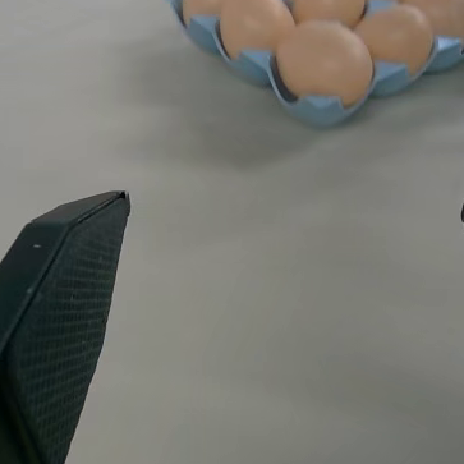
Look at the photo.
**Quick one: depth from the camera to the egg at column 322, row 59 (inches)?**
9.2 inches, roughly.

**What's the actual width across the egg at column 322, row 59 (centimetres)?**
About 4.7 centimetres across.

